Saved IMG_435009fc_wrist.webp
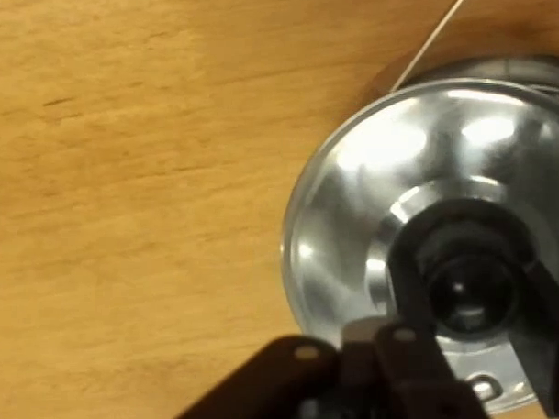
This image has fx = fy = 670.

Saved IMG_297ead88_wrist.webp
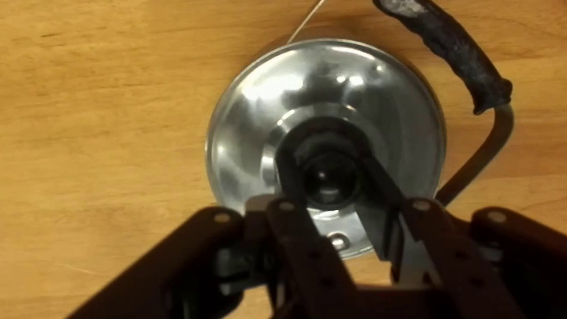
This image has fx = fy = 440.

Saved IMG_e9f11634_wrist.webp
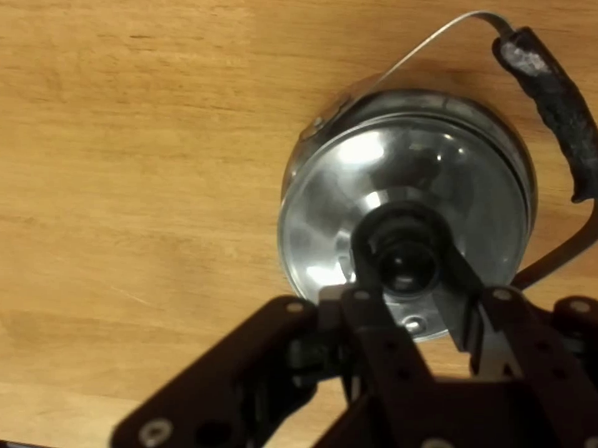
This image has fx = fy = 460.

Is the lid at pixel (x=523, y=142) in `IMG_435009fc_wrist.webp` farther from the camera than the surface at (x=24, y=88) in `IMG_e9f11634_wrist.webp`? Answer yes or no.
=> no
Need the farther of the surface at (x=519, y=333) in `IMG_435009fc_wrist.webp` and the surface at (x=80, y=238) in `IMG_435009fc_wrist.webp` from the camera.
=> the surface at (x=80, y=238) in `IMG_435009fc_wrist.webp`
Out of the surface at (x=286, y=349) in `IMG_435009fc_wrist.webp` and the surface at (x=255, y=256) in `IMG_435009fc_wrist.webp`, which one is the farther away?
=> the surface at (x=255, y=256) in `IMG_435009fc_wrist.webp`
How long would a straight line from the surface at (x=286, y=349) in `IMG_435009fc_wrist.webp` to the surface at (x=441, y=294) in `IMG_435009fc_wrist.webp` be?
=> 5.2 cm
